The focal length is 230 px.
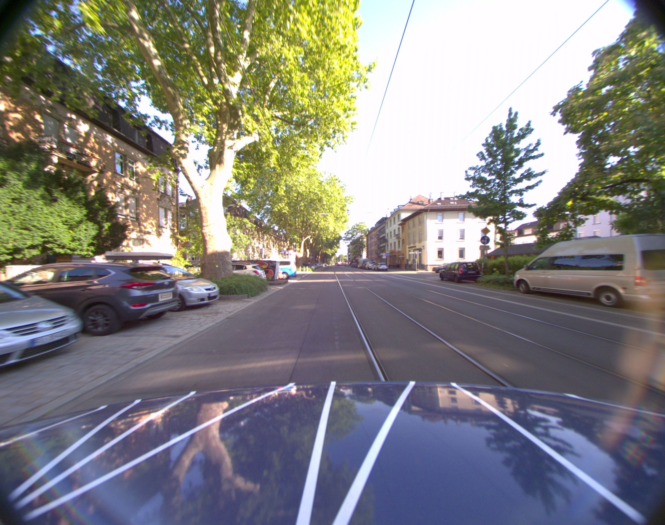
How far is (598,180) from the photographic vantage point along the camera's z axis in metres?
11.3

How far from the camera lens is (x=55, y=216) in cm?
1063

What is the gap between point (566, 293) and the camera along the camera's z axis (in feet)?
30.4

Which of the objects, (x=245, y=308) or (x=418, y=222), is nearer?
(x=245, y=308)

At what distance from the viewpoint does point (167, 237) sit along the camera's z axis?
24.4 m

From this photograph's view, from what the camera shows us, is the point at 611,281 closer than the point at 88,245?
Yes

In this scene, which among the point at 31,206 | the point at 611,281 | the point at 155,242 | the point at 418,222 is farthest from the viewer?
the point at 418,222

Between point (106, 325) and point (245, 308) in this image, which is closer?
point (106, 325)

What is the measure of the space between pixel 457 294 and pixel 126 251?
22746 millimetres

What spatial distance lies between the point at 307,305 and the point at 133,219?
835 inches

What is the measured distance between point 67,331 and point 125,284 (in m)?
1.41

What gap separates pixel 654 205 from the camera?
13419 millimetres

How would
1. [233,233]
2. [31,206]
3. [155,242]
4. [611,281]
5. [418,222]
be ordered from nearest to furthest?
1. [611,281]
2. [31,206]
3. [155,242]
4. [233,233]
5. [418,222]

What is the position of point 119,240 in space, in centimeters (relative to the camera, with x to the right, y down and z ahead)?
(-1271, -146, 1388)

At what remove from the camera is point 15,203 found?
1046 centimetres

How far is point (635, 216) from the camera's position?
1328cm

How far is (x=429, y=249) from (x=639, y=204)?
2457cm

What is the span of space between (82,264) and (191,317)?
12.9m

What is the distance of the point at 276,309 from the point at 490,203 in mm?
14026

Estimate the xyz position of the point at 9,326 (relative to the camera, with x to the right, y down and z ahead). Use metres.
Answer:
(-4.87, 0.92, 3.51)

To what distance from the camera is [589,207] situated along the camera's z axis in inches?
572

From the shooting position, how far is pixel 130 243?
20.0 metres

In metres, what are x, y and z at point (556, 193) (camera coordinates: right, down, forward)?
(12.94, -4.15, 13.59)
